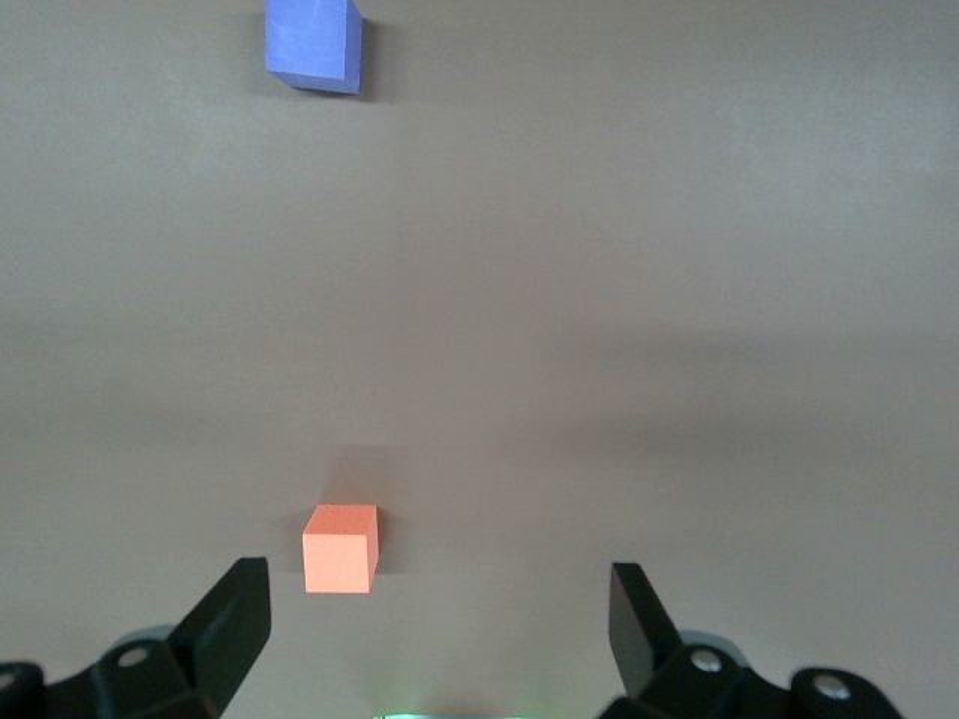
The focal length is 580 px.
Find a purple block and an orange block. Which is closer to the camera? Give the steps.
Purple block: at (312, 39), depth ~ 42.9 cm
Orange block: at (340, 550), depth ~ 54.3 cm
Compare the depths: 42.9 < 54.3
Answer: purple block
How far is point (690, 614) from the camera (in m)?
0.634
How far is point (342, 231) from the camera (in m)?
0.522
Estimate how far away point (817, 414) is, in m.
0.579
